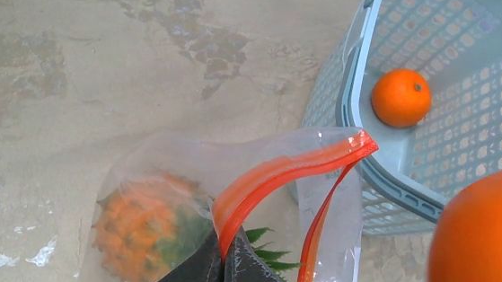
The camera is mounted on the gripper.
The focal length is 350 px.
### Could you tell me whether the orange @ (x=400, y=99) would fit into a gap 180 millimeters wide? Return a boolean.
True

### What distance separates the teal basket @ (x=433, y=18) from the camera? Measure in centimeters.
Approximately 41.5 centimeters

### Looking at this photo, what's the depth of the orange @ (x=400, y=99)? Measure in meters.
Approximately 0.444 meters

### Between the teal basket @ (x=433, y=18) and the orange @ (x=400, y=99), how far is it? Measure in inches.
Approximately 3.9 inches

